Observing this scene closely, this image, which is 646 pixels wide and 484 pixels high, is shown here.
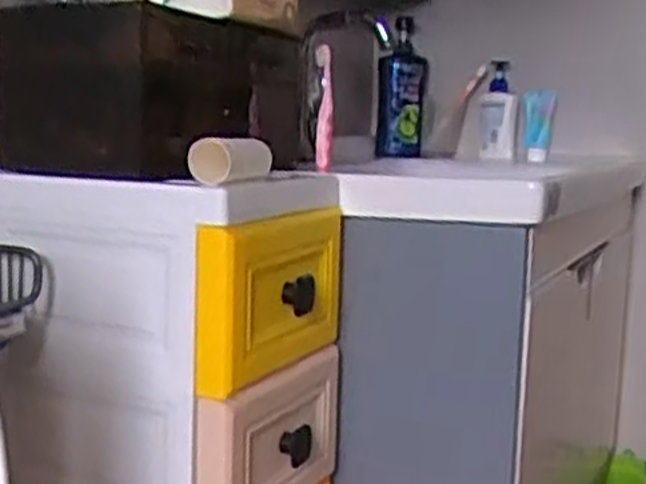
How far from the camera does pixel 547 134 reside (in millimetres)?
1529

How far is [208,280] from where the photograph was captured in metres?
0.731

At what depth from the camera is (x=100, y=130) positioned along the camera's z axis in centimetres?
78.7

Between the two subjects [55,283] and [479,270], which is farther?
[479,270]

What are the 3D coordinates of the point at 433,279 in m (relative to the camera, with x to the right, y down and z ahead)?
(0.114, 0.040, 0.953)

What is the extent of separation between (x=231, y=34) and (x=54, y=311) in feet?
1.033

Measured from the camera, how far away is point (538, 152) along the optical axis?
1532 millimetres

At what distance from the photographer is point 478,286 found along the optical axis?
948mm

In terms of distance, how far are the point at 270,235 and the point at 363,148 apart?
824 mm

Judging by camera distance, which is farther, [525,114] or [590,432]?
[590,432]

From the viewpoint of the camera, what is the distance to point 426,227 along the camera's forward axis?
0.921 metres

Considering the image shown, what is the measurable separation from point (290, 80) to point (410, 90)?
2.039ft

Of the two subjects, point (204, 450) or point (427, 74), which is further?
point (427, 74)

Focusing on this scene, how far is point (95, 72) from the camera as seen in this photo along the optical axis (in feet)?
2.448

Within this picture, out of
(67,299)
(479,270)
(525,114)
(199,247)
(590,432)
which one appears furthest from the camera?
(590,432)

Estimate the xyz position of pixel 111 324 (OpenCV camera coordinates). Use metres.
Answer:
(-0.191, 0.075, 0.794)

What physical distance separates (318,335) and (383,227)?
0.130m

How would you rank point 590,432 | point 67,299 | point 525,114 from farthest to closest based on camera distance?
point 590,432, point 525,114, point 67,299

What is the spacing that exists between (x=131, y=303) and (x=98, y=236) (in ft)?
0.237

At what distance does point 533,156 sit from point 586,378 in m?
0.425

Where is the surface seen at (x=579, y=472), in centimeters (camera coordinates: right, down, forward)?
(43.9, 39.8, 157.6)

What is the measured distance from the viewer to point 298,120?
114.6cm

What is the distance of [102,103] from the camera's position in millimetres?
762
